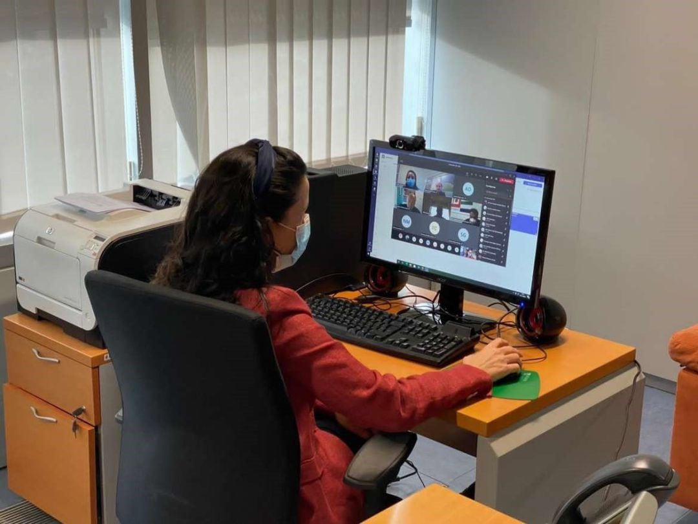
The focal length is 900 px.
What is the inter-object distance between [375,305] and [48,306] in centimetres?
90

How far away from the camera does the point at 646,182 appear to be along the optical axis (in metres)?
3.50

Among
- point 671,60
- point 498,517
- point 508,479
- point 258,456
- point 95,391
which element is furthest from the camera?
point 671,60

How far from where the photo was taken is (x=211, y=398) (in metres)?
1.51

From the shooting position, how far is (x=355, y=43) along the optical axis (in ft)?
12.6

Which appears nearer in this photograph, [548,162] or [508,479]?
[508,479]

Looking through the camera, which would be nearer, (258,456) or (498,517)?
(498,517)

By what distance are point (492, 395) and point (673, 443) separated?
97 centimetres

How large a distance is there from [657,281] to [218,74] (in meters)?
1.88

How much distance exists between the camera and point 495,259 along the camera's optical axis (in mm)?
2137

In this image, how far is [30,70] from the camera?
285 centimetres

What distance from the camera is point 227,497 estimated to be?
5.16 ft

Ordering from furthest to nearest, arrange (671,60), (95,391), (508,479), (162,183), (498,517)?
(671,60)
(162,183)
(95,391)
(508,479)
(498,517)

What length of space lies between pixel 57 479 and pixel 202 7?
172 cm

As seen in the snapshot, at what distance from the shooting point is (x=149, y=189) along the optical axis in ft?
8.93

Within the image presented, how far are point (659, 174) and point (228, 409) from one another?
8.10 ft

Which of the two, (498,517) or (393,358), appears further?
(393,358)

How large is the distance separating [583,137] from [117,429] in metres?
2.24

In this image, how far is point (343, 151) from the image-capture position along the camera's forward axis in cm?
395

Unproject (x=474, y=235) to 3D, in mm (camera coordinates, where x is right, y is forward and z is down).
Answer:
(301, 2162, -63)

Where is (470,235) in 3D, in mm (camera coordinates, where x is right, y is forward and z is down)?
(293, 2170, -63)

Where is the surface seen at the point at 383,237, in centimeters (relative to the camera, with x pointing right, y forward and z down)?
(9, 236, -7)

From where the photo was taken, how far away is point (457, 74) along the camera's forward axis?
4.09 m
